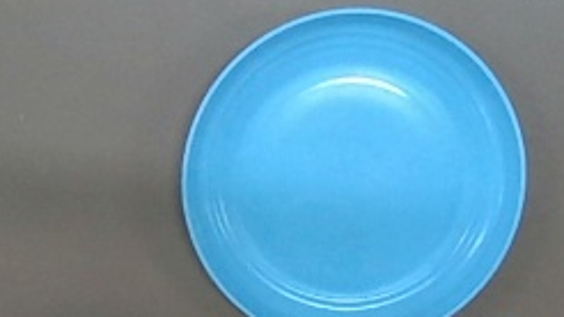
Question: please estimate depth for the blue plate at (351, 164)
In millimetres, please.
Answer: 526 millimetres

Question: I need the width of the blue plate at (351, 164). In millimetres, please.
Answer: 196 millimetres

